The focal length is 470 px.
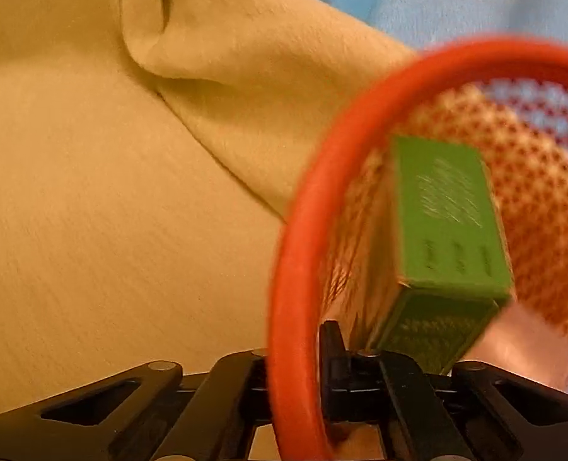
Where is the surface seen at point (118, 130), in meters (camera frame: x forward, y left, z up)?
(0.434, 0.163, 0.095)

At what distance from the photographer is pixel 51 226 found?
34.6cm

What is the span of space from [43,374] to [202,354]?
4.23 inches

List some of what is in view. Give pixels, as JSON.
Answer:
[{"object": "green box", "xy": [446, 223]}]

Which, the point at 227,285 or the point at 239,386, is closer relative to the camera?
the point at 239,386

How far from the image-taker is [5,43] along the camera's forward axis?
407mm

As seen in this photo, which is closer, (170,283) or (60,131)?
(170,283)

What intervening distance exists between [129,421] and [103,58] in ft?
1.502

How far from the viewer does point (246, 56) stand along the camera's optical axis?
33.3 cm

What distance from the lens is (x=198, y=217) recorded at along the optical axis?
398 millimetres

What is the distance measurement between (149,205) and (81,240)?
0.239 ft

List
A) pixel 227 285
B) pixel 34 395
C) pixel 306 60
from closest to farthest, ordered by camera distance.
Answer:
1. pixel 34 395
2. pixel 306 60
3. pixel 227 285

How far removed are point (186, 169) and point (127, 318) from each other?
0.165 meters

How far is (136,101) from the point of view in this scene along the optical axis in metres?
0.451

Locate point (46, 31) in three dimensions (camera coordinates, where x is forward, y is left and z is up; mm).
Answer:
(419, 256, 202)

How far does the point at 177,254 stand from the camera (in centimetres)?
36.9

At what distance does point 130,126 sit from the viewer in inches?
17.19

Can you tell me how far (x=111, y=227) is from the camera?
1.203 ft
